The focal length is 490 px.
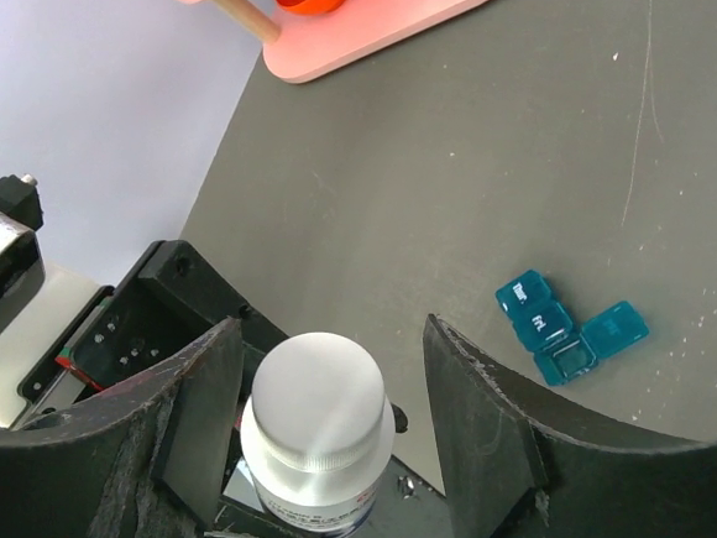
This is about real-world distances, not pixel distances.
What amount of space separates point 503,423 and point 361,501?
0.097m

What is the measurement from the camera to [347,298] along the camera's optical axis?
527 mm

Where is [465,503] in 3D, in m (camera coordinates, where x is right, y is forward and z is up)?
(0.022, 0.102, -0.049)

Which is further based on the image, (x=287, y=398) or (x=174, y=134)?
(x=174, y=134)

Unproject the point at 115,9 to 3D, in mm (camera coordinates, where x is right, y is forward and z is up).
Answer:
(-322, 622, 344)

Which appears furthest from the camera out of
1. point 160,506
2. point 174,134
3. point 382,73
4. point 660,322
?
point 174,134

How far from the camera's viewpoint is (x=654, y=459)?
0.142 ft

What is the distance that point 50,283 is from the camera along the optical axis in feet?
0.582

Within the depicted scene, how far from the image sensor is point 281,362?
0.472 feet

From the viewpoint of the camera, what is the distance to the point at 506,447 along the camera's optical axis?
3.10 inches

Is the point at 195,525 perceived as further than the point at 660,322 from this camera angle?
No

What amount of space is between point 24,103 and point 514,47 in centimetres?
58.7

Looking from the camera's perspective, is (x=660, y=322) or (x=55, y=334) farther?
(x=660, y=322)

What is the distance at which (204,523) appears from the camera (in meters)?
0.106

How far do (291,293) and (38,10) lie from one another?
1.511ft

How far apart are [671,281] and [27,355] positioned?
0.392 meters

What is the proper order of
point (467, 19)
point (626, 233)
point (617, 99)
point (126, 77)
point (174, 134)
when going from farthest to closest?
point (174, 134), point (126, 77), point (467, 19), point (617, 99), point (626, 233)

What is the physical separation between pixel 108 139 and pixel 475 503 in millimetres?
729

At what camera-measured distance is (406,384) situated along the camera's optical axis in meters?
0.461

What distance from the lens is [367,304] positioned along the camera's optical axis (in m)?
0.509

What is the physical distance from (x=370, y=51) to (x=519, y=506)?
57.8cm

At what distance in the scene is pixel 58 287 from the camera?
0.179 metres

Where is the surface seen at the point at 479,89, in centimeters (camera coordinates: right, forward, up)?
(12.2, 48.8, 18.1)
